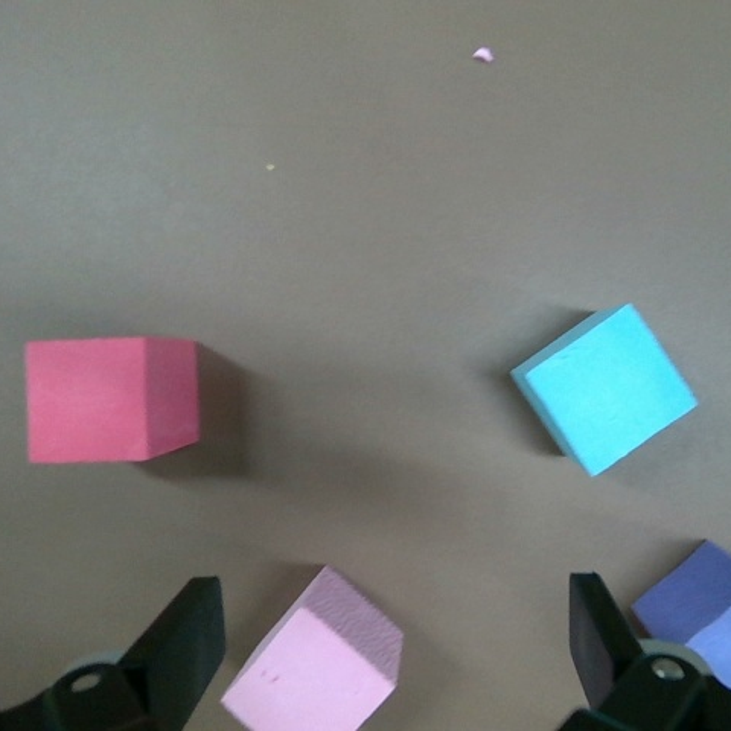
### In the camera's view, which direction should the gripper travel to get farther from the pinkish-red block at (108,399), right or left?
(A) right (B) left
A

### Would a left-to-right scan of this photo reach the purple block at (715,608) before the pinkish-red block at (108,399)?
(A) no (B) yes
A

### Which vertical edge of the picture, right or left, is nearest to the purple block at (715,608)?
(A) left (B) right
B

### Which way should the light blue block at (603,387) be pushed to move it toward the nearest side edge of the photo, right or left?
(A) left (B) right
B

